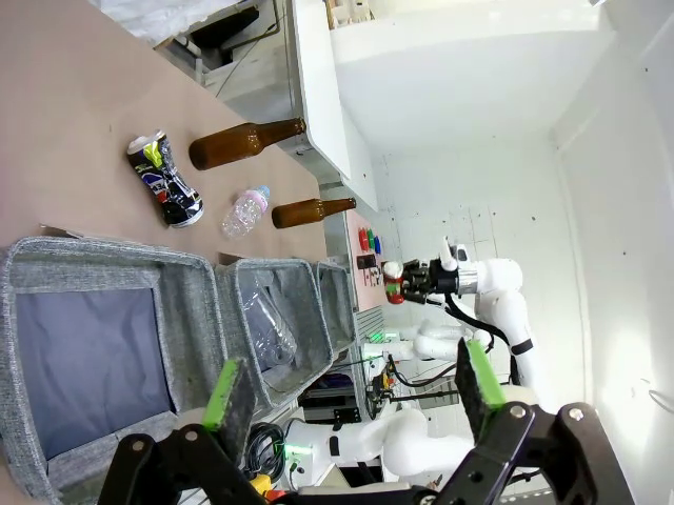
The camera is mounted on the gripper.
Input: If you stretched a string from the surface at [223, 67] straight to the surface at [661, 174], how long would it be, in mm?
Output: The distance is about 2673 millimeters.
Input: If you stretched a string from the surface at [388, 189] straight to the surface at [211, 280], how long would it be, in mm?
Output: The distance is about 3424 millimeters.
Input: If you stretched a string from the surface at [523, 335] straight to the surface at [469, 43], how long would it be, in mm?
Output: The distance is about 1620 millimeters.
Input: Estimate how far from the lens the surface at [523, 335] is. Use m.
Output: I'd say 0.841 meters.
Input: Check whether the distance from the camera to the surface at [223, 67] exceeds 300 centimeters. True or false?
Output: False.
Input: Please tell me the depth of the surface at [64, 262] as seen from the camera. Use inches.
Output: The depth is 12.4 inches.
